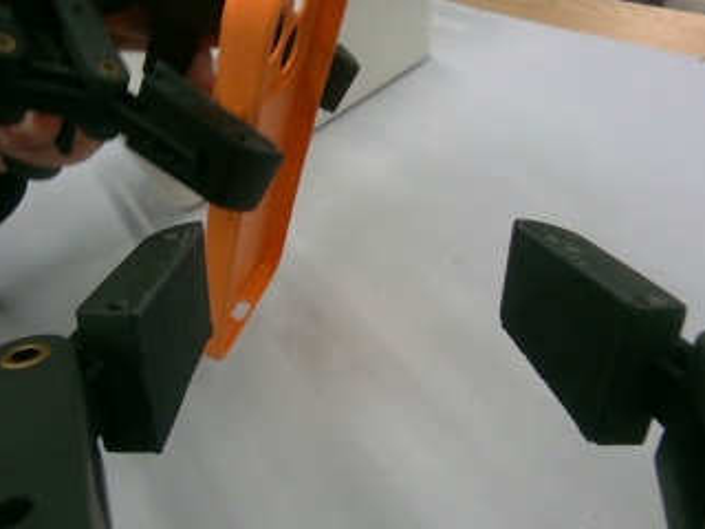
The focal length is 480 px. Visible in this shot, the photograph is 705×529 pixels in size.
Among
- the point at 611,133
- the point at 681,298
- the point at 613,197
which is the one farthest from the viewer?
the point at 611,133

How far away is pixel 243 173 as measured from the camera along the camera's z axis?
4.87 inches

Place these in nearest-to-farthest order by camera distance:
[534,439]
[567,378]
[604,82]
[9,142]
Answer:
[567,378]
[9,142]
[534,439]
[604,82]

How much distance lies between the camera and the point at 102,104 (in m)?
0.115

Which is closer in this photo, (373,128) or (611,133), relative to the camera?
(611,133)

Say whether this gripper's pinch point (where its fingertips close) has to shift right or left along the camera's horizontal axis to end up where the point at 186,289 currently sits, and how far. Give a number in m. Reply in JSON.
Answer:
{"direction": "left", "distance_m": 0.033}

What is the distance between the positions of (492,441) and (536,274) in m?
0.136

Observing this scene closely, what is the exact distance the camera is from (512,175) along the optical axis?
1.036ft

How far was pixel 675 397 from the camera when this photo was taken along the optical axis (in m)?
0.074

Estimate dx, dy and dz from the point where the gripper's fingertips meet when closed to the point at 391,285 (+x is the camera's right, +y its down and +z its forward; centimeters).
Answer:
(2.0, 0.5, 16.2)

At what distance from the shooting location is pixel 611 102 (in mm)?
345

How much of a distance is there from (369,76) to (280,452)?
0.982ft

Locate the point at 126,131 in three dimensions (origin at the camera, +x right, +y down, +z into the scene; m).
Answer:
(-0.059, -0.035, 0.121)

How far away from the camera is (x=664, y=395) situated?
0.248 ft

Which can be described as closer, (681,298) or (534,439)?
(534,439)

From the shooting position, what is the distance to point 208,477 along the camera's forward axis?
0.720ft

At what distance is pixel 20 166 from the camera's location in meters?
0.194

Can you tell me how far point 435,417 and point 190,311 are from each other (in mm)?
159

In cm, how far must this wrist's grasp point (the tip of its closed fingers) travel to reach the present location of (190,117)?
6.0

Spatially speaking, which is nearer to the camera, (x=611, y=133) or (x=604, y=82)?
(x=611, y=133)

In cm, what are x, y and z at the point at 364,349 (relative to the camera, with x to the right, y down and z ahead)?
(0.6, 4.4, 25.0)

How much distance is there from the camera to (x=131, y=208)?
372 mm

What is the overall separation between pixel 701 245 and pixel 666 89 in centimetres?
14.7

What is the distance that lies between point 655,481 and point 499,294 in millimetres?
103

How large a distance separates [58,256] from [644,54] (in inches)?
18.58

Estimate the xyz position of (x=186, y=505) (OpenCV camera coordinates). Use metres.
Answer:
(-0.076, 0.110, 0.212)

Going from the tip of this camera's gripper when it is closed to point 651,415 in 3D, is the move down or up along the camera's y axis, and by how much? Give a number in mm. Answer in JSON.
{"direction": "down", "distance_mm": 18}
